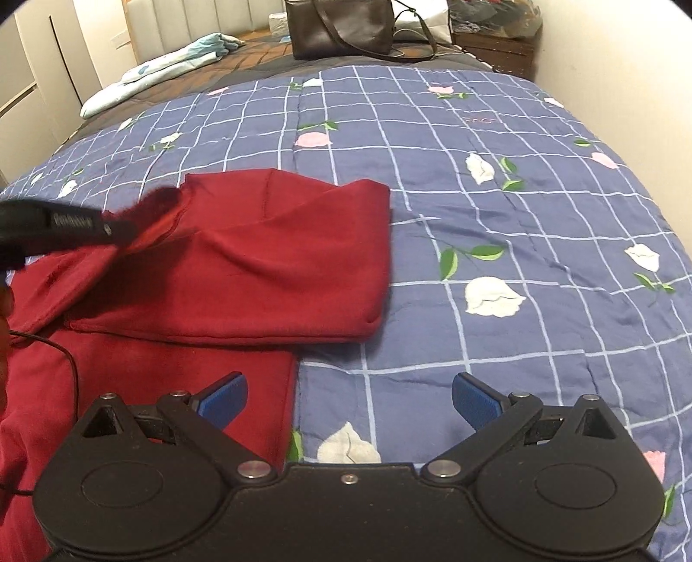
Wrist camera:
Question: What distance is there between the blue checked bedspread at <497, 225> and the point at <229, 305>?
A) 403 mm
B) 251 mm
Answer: B)

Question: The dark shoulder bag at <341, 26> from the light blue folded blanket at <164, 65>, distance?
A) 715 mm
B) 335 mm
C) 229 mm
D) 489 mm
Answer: A)

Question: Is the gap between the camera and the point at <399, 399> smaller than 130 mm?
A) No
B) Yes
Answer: A)

